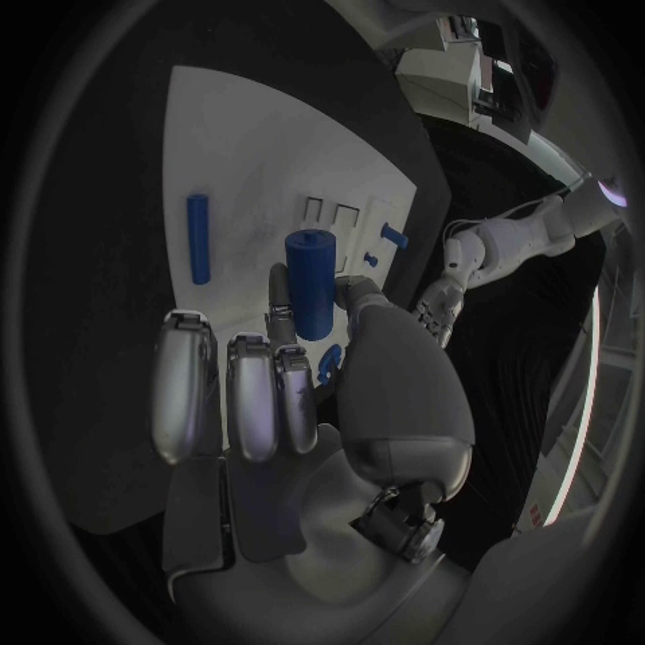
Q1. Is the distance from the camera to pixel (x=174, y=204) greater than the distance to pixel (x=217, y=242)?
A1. no

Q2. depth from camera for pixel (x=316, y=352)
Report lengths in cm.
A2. 32.3 cm

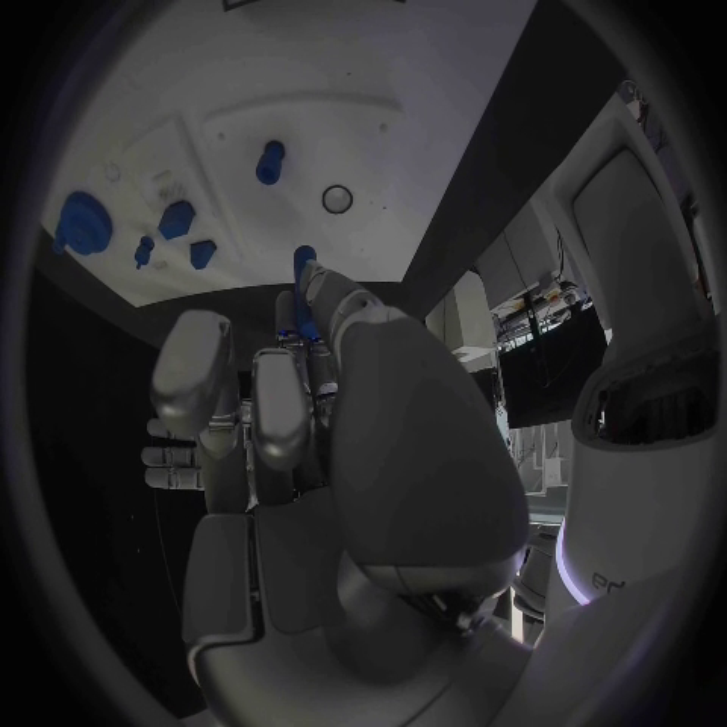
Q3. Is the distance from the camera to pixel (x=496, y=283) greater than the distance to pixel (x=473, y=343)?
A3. no

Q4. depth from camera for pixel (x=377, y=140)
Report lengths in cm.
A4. 9.2 cm

